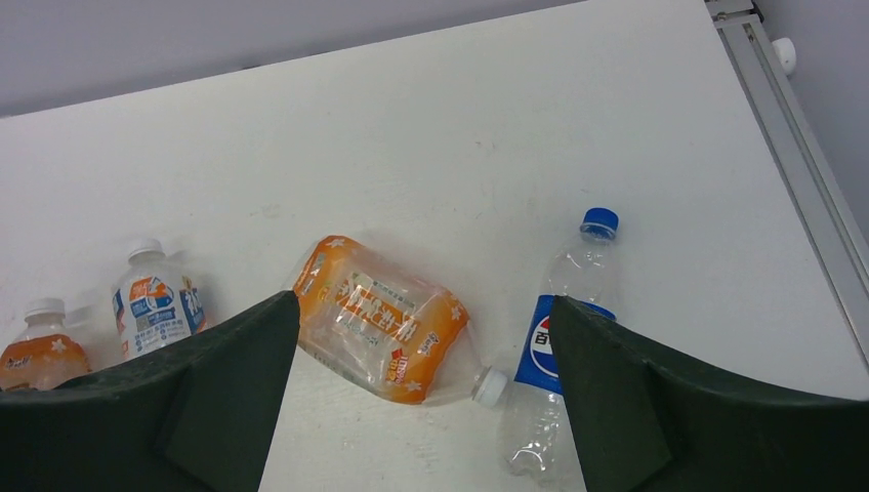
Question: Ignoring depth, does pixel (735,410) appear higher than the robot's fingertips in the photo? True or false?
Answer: False

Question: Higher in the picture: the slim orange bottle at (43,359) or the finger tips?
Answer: The finger tips

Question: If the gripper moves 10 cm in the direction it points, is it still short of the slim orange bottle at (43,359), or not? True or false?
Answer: False

